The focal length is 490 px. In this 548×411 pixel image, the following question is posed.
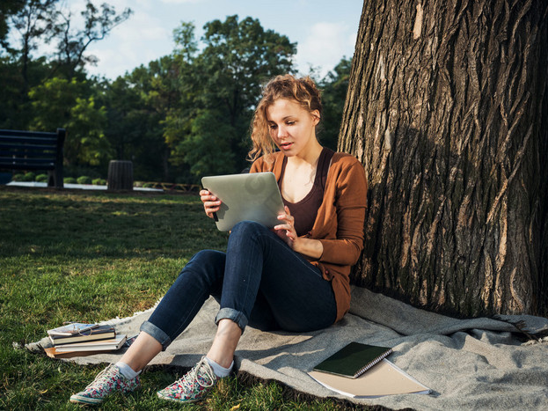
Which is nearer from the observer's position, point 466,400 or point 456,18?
point 466,400

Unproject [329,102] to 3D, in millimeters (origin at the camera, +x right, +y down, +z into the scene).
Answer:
(3232, -5994, 28624)

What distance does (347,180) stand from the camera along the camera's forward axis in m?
2.77

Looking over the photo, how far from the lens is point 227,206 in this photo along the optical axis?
2760 mm

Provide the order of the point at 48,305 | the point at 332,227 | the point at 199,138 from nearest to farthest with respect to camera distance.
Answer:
the point at 332,227 → the point at 48,305 → the point at 199,138

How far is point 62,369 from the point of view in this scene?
252cm

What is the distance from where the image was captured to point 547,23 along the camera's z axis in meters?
2.94

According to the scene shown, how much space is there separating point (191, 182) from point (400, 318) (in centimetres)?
3189

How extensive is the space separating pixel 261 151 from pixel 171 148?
1352 inches

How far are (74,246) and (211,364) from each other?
13.8 ft

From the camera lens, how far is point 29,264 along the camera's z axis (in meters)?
4.87

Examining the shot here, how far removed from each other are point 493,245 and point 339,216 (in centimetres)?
95

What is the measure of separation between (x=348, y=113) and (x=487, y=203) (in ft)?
3.81

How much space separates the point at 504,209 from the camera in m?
2.88

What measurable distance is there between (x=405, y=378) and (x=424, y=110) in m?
1.63

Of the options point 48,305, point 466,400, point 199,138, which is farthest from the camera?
point 199,138

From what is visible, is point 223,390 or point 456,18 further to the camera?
point 456,18

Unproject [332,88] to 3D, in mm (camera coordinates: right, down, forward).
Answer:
(3592, -7121, 29912)

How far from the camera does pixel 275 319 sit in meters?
2.81

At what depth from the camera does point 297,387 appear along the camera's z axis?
217 cm

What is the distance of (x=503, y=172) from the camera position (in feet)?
9.45

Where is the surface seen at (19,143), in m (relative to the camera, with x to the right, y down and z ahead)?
(-5.17, -1.27, 10.17)

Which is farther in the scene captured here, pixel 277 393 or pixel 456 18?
pixel 456 18
